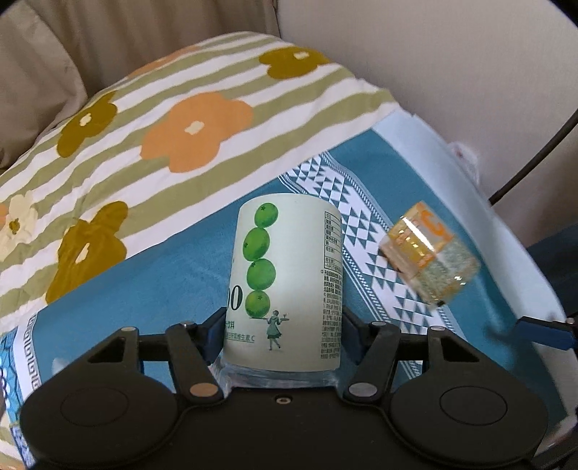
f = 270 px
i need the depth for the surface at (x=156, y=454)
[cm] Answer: about 3.8 cm
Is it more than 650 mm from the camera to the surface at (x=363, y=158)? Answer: no
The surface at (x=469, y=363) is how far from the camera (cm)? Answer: about 6.3 cm
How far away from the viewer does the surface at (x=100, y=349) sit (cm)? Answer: about 7.4 cm
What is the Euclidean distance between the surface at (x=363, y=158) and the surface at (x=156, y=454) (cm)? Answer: about 31.8 cm
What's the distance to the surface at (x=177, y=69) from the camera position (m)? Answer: about 0.696 m
